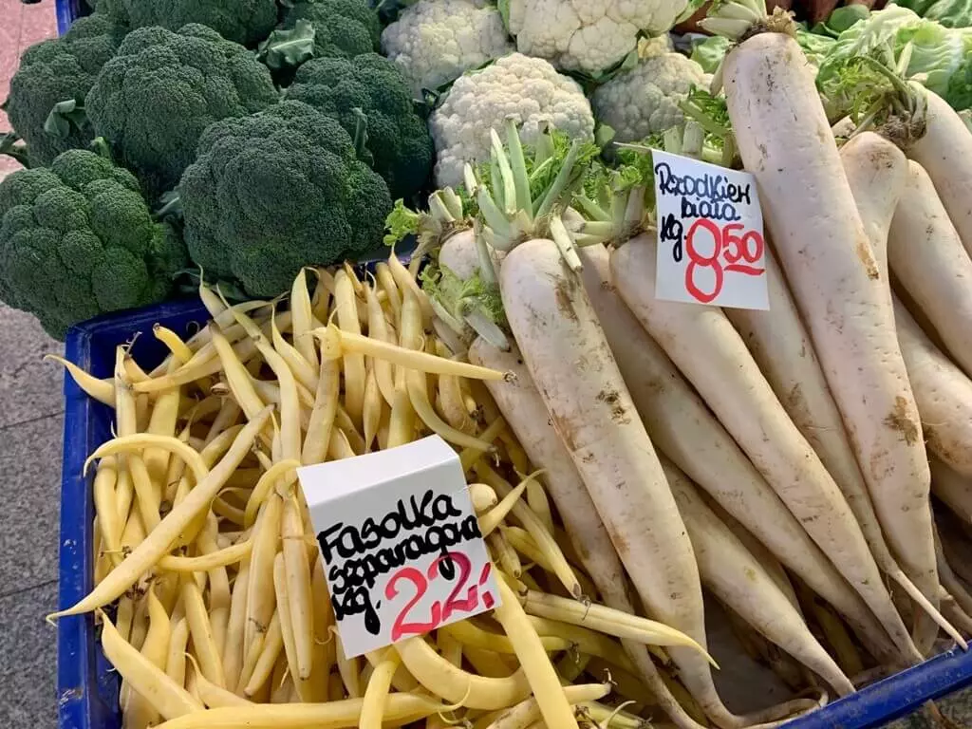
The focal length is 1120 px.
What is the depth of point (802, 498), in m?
0.67
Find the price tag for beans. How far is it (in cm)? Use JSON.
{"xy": [399, 542], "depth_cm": 61.6}
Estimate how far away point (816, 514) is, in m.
0.67
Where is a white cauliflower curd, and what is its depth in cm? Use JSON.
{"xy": [502, 102], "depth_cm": 92.1}
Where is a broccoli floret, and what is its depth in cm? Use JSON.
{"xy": [280, 198], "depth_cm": 80.4}
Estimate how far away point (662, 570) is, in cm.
64.6
